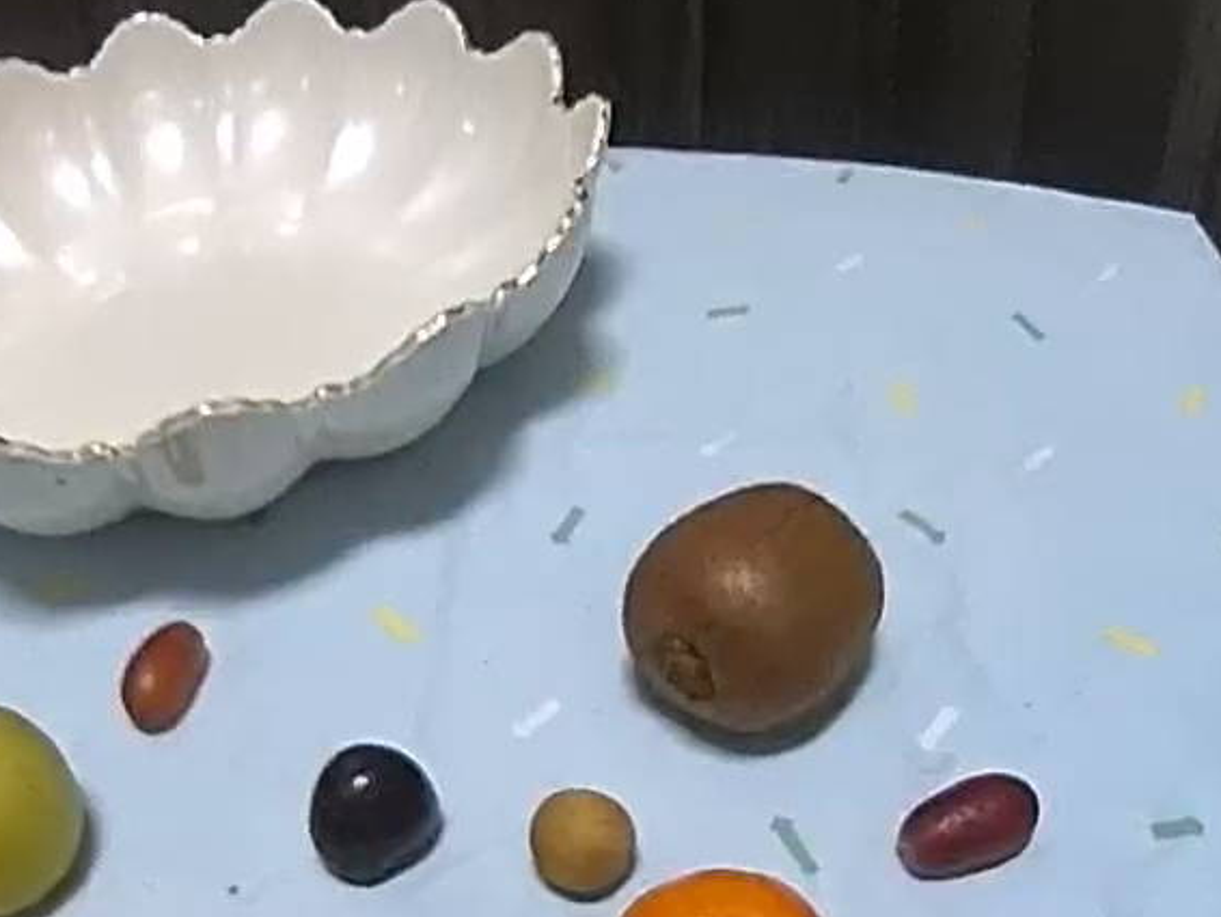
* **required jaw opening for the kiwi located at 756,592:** 5.9 centimeters
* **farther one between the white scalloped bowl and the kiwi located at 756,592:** The white scalloped bowl
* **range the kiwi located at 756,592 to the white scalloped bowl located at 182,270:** 28.3 centimeters
